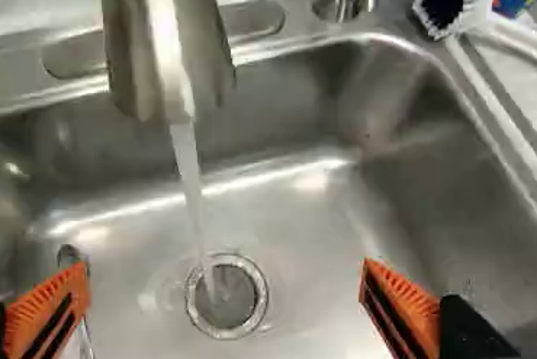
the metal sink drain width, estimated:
109 mm.
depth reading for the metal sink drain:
462 mm.
